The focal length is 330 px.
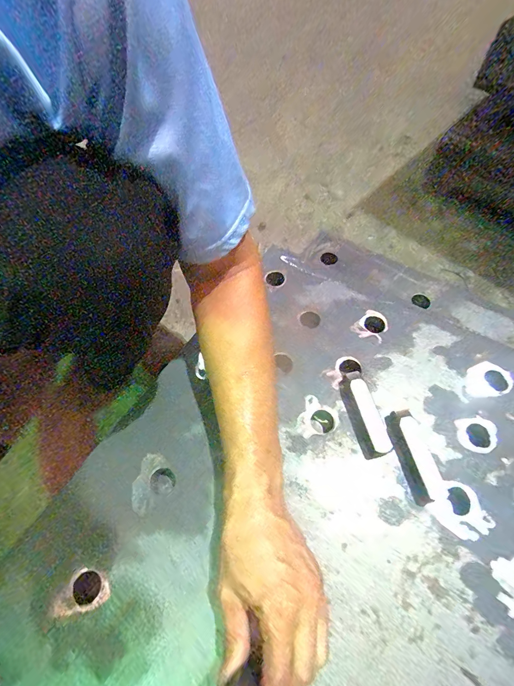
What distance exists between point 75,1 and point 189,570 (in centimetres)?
36.8

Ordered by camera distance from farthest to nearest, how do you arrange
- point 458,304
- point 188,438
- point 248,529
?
1. point 458,304
2. point 188,438
3. point 248,529

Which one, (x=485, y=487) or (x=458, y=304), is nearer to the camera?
(x=485, y=487)

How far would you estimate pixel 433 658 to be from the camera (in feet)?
0.816

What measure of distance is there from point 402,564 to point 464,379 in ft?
0.638

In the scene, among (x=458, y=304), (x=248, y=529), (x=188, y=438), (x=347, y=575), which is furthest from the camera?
(x=458, y=304)

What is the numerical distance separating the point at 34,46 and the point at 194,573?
1.179 feet

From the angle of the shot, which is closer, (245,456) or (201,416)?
(245,456)

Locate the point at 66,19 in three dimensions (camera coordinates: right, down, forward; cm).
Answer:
(-8.0, -13.6, 13.8)

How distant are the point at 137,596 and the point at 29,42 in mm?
370

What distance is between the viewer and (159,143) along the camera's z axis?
18.9 centimetres

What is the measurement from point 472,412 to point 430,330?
9.9cm

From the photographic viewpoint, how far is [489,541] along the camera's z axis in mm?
283

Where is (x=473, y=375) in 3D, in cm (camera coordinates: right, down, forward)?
(23.6, 3.5, 35.7)

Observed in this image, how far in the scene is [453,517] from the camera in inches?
11.47

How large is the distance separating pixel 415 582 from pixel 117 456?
291mm

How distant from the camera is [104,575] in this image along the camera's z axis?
28.4cm

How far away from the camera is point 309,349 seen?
1.270 feet

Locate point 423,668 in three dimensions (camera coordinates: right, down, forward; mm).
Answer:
(125, 245, 246)

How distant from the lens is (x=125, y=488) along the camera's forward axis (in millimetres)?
317

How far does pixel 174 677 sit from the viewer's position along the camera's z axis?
0.824 feet

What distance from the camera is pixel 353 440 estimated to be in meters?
0.330
